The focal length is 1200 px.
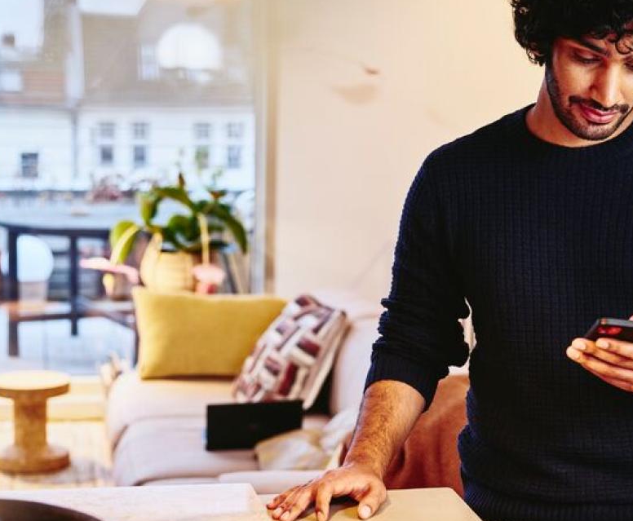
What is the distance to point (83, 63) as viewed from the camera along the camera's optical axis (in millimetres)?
4581

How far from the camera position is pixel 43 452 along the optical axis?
3.98 metres

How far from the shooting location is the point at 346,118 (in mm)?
4363

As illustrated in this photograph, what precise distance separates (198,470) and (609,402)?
182 centimetres

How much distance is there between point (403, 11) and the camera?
14.2 feet

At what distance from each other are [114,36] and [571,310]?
11.4 feet

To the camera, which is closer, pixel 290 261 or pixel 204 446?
pixel 204 446

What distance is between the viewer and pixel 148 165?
15.3 ft

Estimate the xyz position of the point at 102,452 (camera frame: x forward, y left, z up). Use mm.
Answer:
(4173, 744, -669)

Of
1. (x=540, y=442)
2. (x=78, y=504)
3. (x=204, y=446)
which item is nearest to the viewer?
(x=78, y=504)

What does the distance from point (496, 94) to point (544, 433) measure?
121 inches

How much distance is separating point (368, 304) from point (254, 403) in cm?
67

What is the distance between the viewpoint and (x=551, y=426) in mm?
1403

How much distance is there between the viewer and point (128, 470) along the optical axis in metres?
3.13

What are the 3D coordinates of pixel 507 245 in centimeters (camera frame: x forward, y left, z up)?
(144, -23, 2)

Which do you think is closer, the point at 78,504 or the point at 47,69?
the point at 78,504

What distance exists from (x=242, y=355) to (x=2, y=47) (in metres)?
1.53

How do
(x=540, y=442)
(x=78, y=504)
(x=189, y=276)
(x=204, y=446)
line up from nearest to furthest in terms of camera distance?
(x=78, y=504) → (x=540, y=442) → (x=204, y=446) → (x=189, y=276)

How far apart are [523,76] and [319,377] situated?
1479mm

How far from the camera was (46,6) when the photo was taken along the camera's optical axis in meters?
4.48

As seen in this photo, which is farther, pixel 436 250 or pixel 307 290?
pixel 307 290

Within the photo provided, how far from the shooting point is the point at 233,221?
14.2 ft

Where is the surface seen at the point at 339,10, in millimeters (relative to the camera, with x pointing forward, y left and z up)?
(4325, -83, 898)
